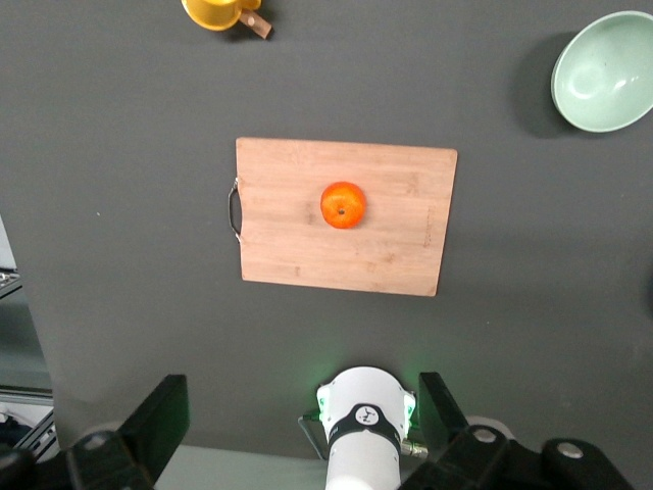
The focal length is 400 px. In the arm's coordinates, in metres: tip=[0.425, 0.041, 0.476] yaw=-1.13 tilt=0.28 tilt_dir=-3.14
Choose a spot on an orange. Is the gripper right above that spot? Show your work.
Orange: pixel (343, 203)
Going straight down, the gripper lands at: (358, 189)
Gap right in the image ≈ -0.019 m
Gap up in the image ≈ -0.015 m
Image right, in the arm's axes = (cos(yaw), sin(yaw)) = (cos(-1.13), sin(-1.13)) = (0.427, -0.904)
Image up, in the arm's axes = (-sin(yaw), cos(yaw)) = (0.904, 0.427)
Move = gap right * image right + gap up * image up = -0.019 * (0.427, -0.904) + (-0.015) * (0.904, 0.427) = (-0.022, 0.011) m
Goal = tip + move = (0.425, 0.041) + (-0.022, 0.011) = (0.403, 0.052) m
Length of the move = sqrt((-0.022)^2 + 0.011^2) = 0.025 m
Lined up (within 0.02 m)? 0.025 >= 0.02, so no
